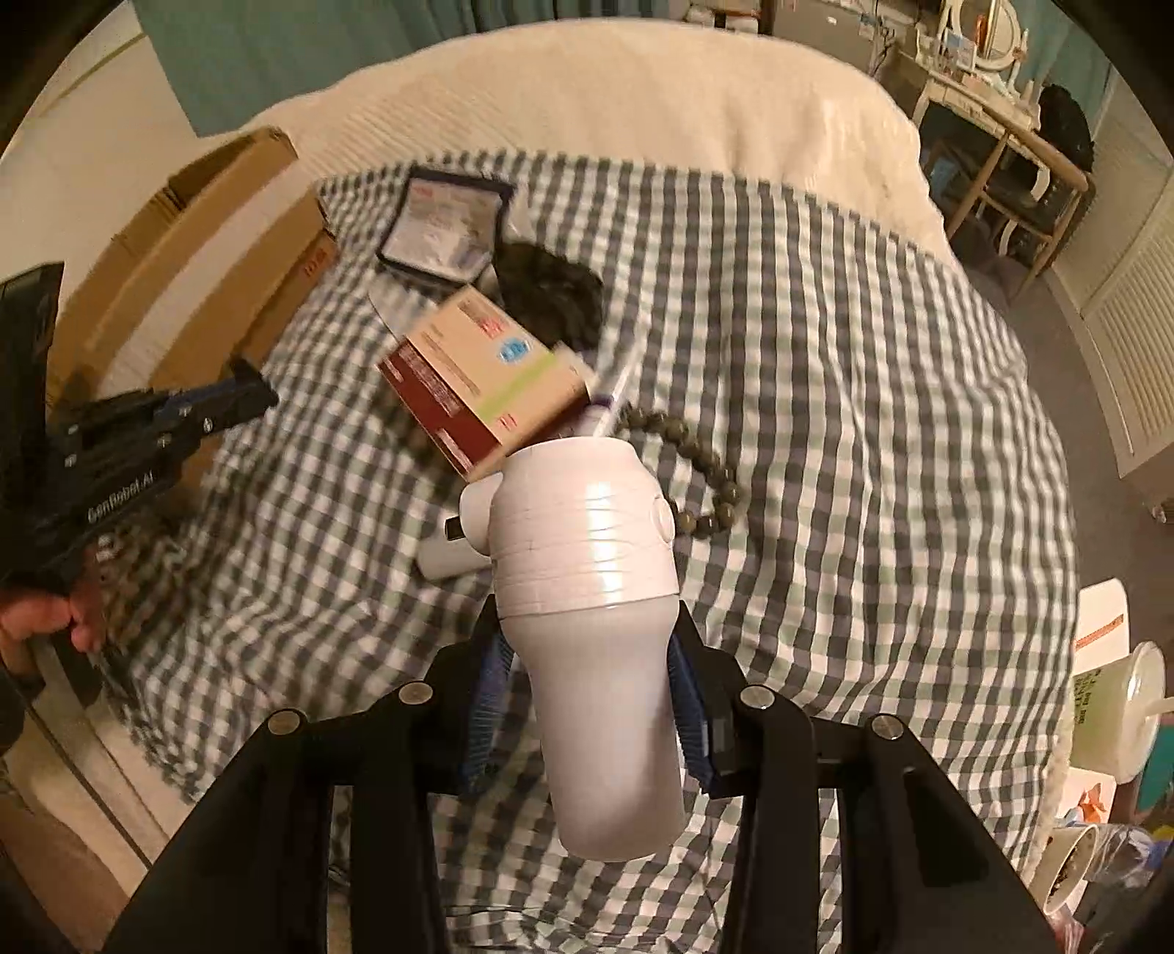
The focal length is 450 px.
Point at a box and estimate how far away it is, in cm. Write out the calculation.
Pixel: (478, 382)
Edges: (421, 424), (536, 339)
Size in the image = sqrt((536 - 421)^2 + (424 - 339)^2) = 143 px
Real size: about 6.8 cm
Distance = focal length * real size / size in the image = 450 * 6.8 / 143 = 21.4 cm
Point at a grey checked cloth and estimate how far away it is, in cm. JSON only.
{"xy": [899, 564], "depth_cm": 17.3}
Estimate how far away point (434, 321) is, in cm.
22.3
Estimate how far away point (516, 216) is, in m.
0.237
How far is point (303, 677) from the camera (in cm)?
17.6
